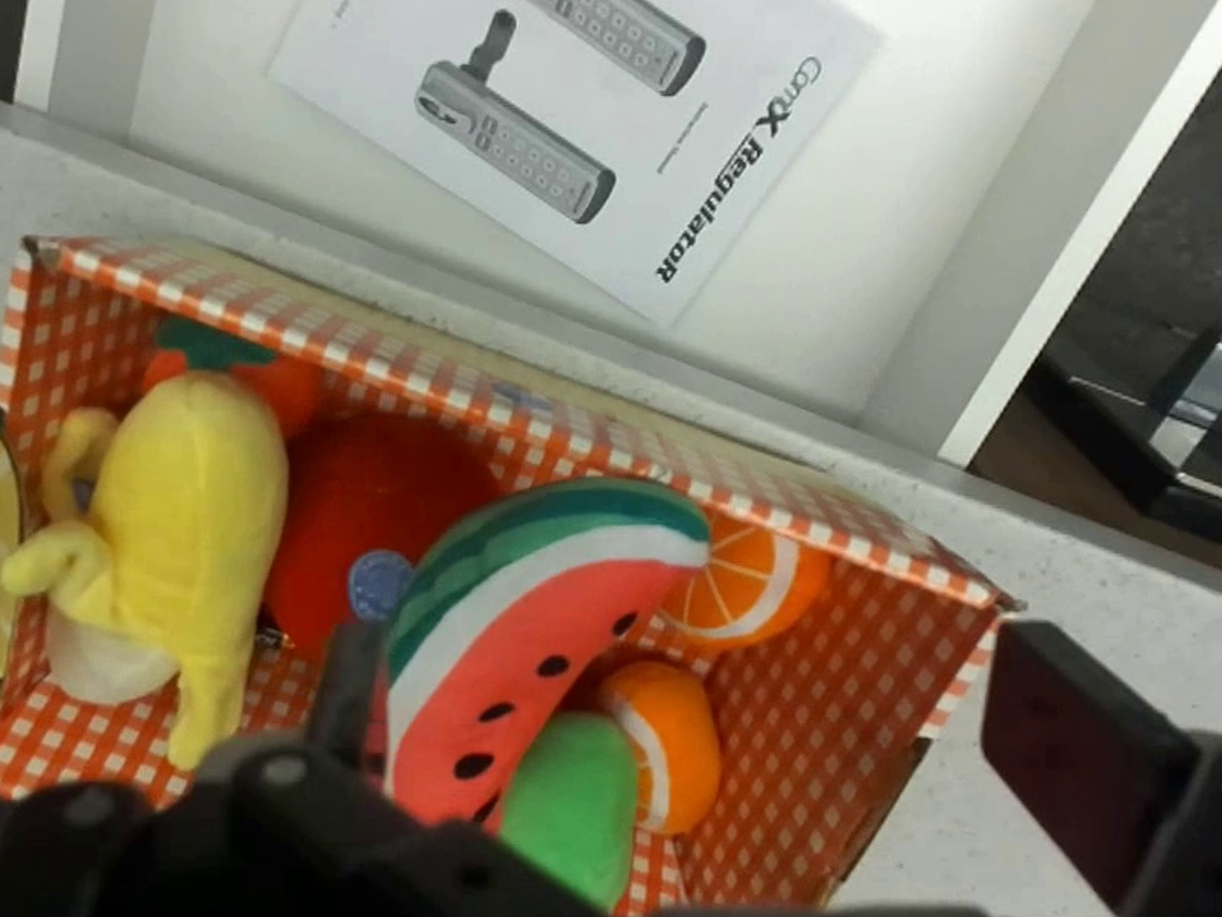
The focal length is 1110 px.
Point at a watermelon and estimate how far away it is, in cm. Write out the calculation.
Location: (560, 564)
Endpoints: (424, 557), (575, 677)
Apparent span = √((575 − 424)² + (677 − 557)²) = 193 px
Actual span ≈ 4.8 cm
Distance from the camera = focal length × actual span / apparent span = 1110 × 4.8 / 193 = 27.6 cm
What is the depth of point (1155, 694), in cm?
39.5
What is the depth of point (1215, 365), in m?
0.622
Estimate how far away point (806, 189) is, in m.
0.494
